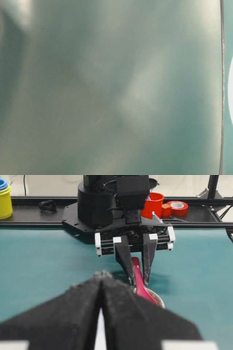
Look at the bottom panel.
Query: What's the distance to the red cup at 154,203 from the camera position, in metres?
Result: It's roughly 0.821 m from the lens.
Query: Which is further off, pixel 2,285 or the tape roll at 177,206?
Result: That's the tape roll at 177,206.
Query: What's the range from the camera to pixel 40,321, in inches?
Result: Somewhere near 2.8 in.
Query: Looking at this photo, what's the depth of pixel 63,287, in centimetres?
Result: Looks like 59.7 cm.
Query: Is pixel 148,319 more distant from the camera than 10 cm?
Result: No
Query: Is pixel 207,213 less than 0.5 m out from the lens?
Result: No
